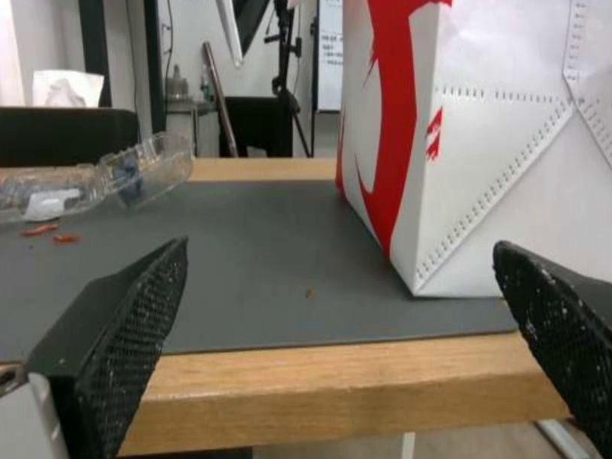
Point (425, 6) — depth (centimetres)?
21.1cm, roughly.
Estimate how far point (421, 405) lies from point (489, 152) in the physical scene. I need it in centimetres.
My estimate is 12.0cm.
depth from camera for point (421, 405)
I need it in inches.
It's about 6.7in away.
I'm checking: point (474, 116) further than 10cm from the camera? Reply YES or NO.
YES
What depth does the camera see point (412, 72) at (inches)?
Around 8.9in.
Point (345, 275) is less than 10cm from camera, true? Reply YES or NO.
NO
